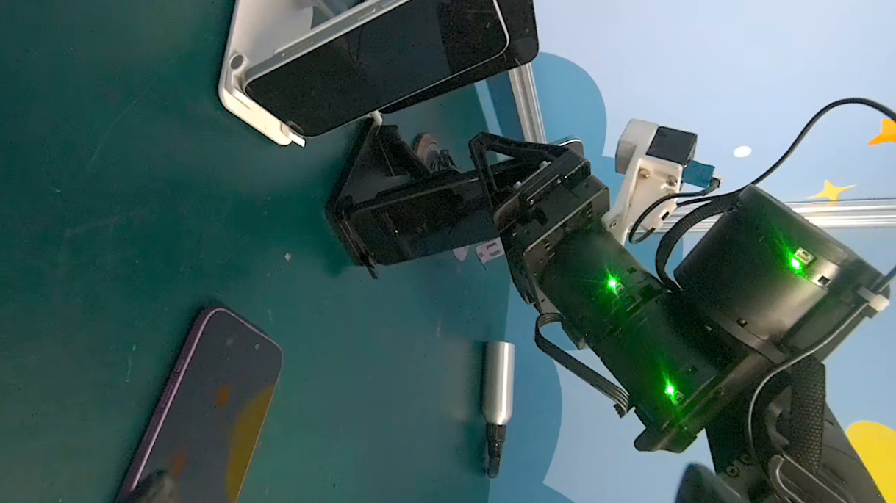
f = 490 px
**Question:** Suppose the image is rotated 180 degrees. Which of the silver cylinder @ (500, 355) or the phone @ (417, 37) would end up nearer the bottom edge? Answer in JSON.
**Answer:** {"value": "the phone"}

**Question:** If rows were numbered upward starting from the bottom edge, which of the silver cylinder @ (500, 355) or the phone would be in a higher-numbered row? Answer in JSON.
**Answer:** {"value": "the phone"}

